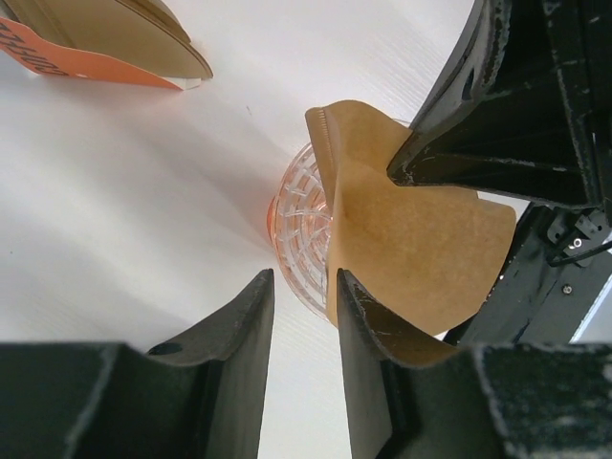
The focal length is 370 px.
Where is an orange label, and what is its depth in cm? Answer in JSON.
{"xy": [45, 57], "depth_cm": 28.8}
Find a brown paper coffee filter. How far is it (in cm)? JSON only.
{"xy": [426, 248], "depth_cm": 18.1}
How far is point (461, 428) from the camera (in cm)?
3.6
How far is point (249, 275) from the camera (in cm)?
37.6
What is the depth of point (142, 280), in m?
0.359
